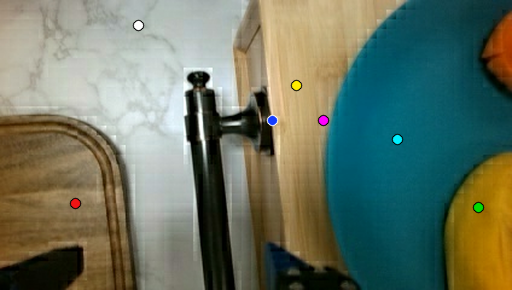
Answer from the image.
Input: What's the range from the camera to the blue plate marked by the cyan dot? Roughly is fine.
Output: about 9 inches
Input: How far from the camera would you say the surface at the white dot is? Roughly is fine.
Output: about 13 inches
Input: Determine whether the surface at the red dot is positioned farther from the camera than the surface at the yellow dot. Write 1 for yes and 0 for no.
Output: 1
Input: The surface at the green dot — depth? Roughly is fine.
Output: about 8 inches
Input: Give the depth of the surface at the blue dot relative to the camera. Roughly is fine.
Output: about 9 inches
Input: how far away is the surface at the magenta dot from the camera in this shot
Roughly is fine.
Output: about 9 inches
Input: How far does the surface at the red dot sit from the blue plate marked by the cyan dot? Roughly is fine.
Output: about 10 inches
